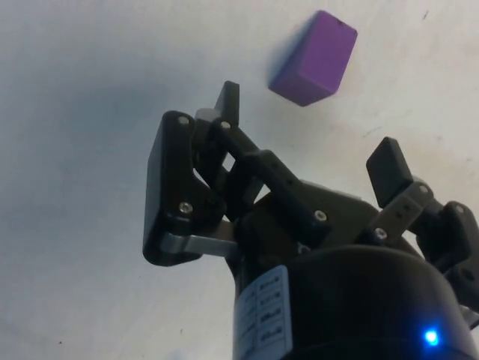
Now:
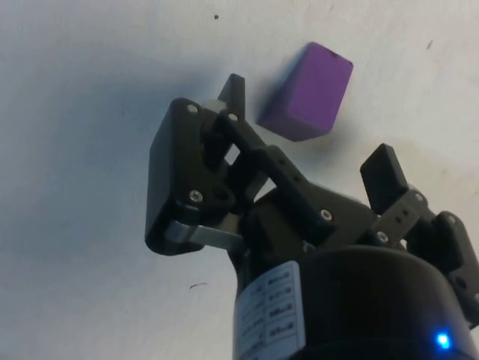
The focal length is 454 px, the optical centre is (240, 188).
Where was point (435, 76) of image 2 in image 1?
[431, 44]
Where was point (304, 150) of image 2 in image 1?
[312, 115]
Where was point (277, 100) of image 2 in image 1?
[288, 65]
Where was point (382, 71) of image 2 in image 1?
[384, 39]
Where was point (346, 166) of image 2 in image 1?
[351, 132]
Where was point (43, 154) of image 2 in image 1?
[75, 117]
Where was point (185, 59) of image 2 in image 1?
[205, 27]
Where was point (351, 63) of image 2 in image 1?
[355, 31]
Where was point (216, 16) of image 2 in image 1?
out of view
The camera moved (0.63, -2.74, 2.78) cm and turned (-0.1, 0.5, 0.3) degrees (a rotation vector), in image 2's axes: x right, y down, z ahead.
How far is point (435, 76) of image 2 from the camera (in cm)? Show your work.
In image 1: (431, 44)
Lens distortion: small
With the camera's turn undone = (431, 44) rotated by (0.1, -0.5, -0.3) degrees = (426, 43)
Disparity in y = 43 - 76 = -33 px
Pixels from centre = 43 - 188 = -145 px
Depth = (focal length * move down - pixels from centre * move ahead) / disparity = (454 * (-2.74) - (-145) * 2.78) / (-33) = (-1243.96 - (-403.1)) / (-33) = -840.86 / (-33) = 25.5 cm
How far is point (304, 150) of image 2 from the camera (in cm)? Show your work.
In image 1: (312, 115)
Lens distortion: small
With the camera's turn undone = (312, 115) rotated by (0.1, -0.5, -0.3) degrees = (308, 114)
Disparity in y = 114 - 150 = -36 px
Pixels from centre = 114 - 188 = -74 px
Depth = (focal length * move down - pixels from centre * move ahead) / disparity = (454 * (-2.74) - (-74) * 2.78) / (-36) = (-1243.96 - (-205.72)) / (-36) = -1038.24 / (-36) = 28.8 cm
